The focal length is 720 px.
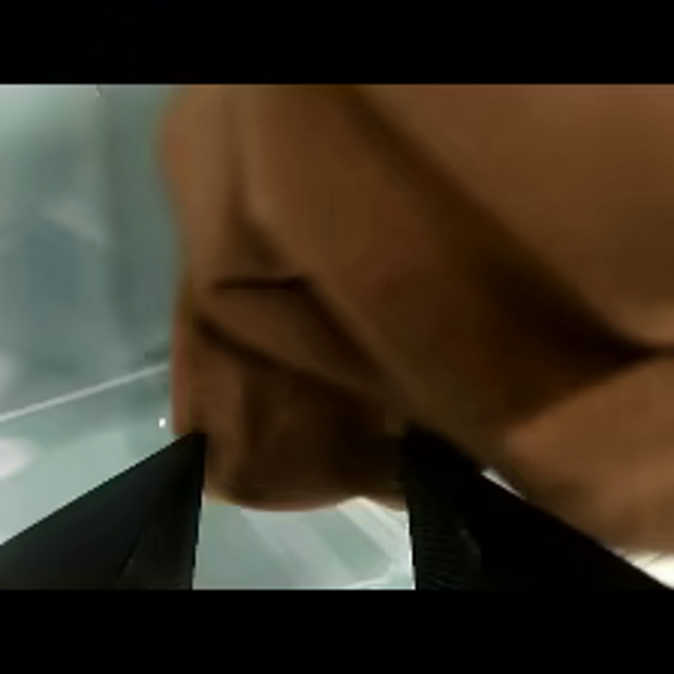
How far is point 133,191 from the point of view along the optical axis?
6.25 inches

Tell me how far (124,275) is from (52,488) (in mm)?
55

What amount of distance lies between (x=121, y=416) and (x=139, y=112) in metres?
0.072

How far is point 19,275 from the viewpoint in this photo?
0.151 m

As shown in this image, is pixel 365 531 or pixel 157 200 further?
pixel 365 531

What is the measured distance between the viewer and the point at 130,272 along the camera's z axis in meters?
0.166

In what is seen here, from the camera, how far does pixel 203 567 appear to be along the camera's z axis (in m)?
0.213

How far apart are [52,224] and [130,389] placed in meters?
0.045

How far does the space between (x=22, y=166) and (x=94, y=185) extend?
1.5 centimetres

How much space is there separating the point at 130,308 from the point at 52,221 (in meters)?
0.027

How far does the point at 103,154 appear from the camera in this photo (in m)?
0.154

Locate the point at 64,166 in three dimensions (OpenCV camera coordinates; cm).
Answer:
(-5.2, -3.8, 15.0)

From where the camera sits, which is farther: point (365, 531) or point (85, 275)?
point (365, 531)

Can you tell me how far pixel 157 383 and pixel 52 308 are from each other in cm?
3.4

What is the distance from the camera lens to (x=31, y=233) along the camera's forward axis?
0.150 m

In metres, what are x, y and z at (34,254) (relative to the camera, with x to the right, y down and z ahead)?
(-0.059, -0.020, 0.152)

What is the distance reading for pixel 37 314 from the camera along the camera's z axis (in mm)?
157

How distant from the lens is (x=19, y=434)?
16.4cm

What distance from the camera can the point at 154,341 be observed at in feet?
0.577

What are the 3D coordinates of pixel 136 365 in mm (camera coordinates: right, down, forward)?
(-43, 4, 176)
